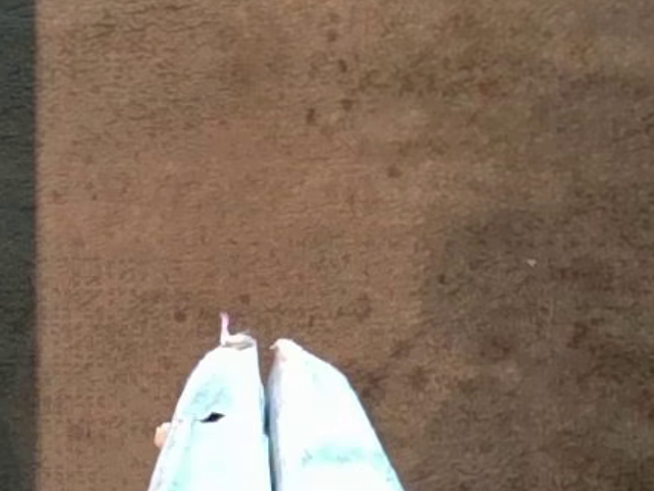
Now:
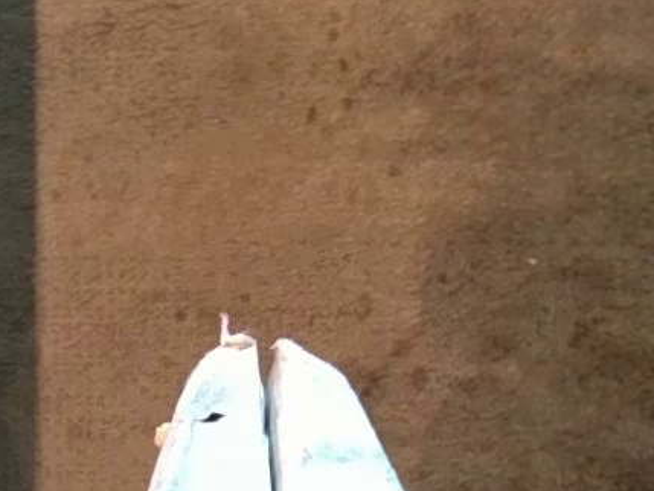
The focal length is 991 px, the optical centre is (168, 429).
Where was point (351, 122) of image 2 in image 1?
[350, 123]
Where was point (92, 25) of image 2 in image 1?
[92, 26]
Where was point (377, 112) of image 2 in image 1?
[376, 113]
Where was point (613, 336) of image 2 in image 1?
[612, 336]
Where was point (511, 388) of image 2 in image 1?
[510, 388]
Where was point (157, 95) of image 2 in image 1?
[157, 96]
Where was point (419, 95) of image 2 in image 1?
[418, 96]
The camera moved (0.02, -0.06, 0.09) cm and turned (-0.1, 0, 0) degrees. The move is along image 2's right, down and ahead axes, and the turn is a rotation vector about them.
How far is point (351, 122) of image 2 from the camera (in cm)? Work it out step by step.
Same point in image 1: (350, 123)
Lens distortion: small
Without the rotation = (350, 123) rotated by (0.1, 0, 0) degrees = (350, 121)
Parallax in x = 350 − 351 = -1 px, too small to triangulate
Estimated depth ≈ 55.1 cm
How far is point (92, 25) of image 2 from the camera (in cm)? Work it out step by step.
Same point in image 1: (92, 26)
Lens distortion: small
Without the rotation = (92, 26) rotated by (0.1, 0, 0) degrees = (92, 24)
Parallax in y = 24 − 25 = -1 px, too small to triangulate
Estimated depth ≈ 54.8 cm
